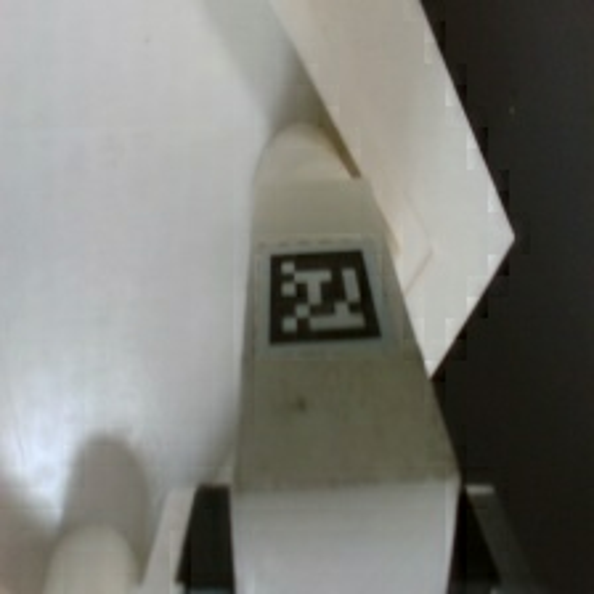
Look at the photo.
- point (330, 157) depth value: 4.6 in
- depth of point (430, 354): 5.4 in
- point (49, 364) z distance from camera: 5.6 in
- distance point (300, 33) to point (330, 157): 0.8 in
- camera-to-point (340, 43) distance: 4.2 in
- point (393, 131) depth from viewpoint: 4.6 in
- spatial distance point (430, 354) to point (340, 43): 2.6 in
